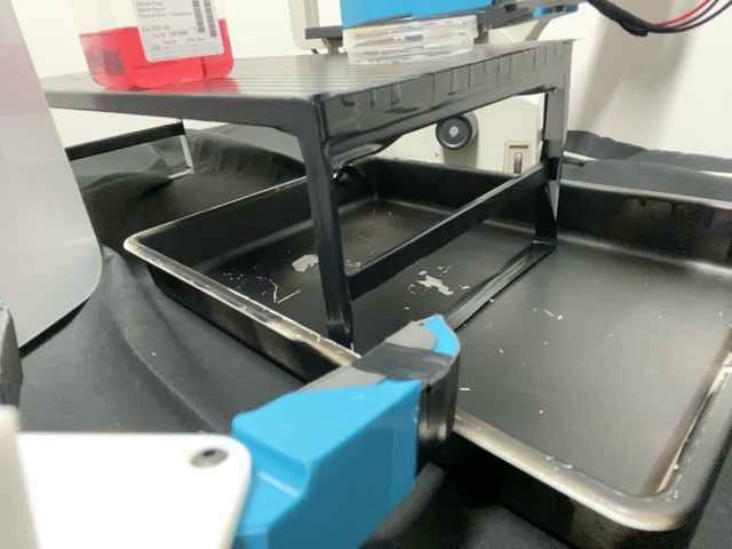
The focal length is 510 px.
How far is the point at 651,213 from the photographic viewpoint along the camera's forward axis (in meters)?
0.374

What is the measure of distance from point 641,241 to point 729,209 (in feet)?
0.190

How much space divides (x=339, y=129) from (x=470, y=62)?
10.4 centimetres

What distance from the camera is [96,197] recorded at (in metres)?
0.563

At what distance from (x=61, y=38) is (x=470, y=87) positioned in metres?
0.877

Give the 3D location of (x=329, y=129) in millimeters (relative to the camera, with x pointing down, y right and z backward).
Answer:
(-57, -13, -198)

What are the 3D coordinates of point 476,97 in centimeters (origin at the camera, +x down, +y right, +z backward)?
(-9.4, 5.9, -27.1)

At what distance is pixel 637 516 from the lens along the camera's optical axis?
14.8 cm

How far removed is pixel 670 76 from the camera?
59.8cm

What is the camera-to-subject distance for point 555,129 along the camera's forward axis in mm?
377

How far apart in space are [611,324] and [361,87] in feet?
0.686

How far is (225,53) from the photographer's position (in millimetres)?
330

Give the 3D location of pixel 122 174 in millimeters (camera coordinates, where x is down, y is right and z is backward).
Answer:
(-131, -308, -663)

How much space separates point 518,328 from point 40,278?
0.314m

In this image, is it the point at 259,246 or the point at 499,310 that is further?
the point at 259,246

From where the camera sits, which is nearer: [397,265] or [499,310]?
[397,265]

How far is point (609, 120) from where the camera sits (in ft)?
2.152

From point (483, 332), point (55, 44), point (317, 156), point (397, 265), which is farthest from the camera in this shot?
point (55, 44)

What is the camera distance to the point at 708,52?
56.8cm

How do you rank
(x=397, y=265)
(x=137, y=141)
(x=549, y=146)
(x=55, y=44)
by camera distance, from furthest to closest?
(x=55, y=44) → (x=137, y=141) → (x=549, y=146) → (x=397, y=265)

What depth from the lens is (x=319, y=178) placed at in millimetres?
206

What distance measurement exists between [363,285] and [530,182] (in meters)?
0.184

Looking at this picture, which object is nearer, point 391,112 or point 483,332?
point 391,112
